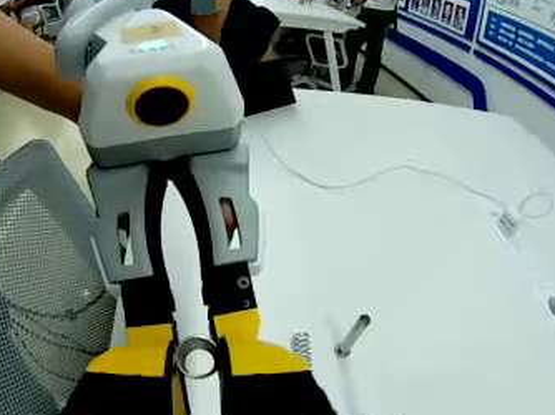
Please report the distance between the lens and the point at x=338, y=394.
28.8 cm from the camera.
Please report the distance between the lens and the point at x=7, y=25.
20.4 cm from the camera.
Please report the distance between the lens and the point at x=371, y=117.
77.4 cm from the camera.
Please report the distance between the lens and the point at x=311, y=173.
55.9 cm from the camera.
